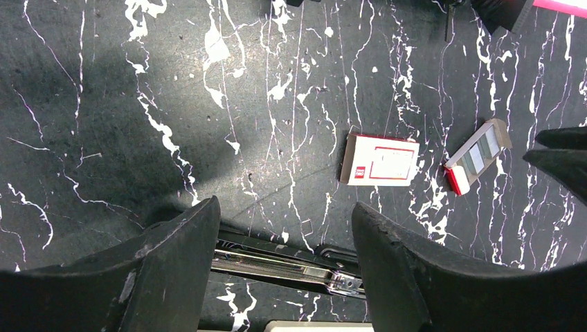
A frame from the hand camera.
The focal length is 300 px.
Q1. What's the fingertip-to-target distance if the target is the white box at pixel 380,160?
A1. I estimate 122 mm.

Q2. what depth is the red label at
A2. Roughly 235 mm from the viewpoint.

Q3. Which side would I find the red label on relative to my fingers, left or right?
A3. Confirmed: right.

